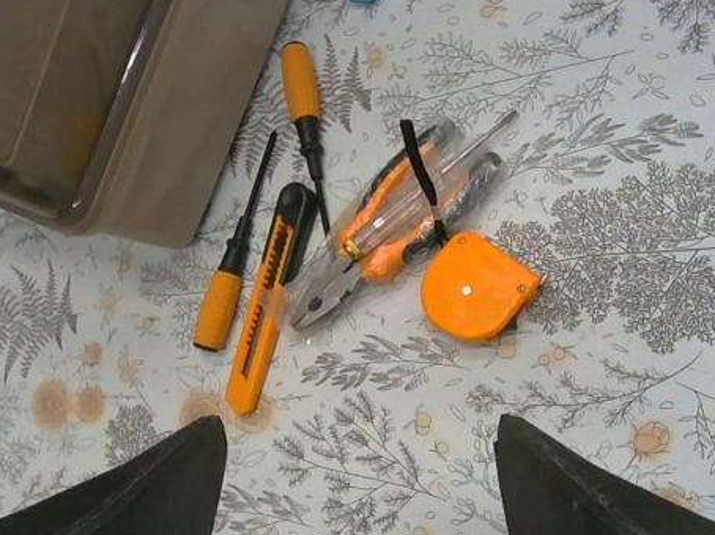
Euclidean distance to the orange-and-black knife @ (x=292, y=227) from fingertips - 28.2cm.
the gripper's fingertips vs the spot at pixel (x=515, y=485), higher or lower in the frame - Higher.
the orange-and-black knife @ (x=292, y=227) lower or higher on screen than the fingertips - Higher.
